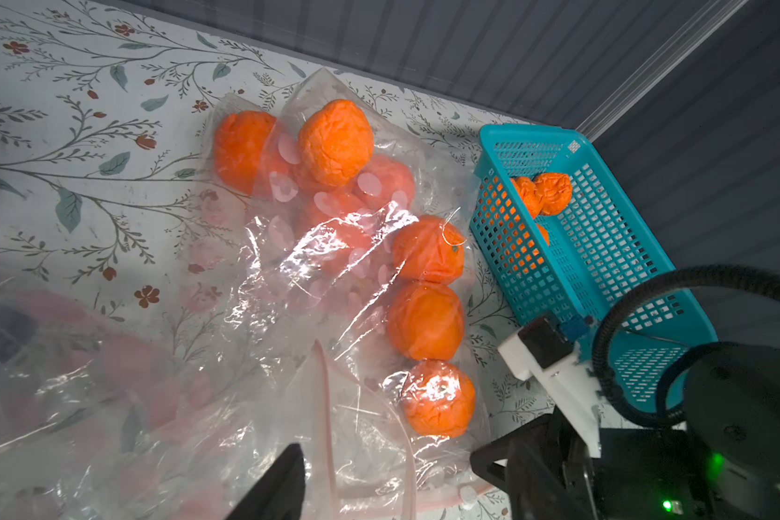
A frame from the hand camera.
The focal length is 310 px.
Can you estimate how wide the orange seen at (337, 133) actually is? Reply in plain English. Edge to edge, the orange seen at (337, 133) spans 6.2 cm.
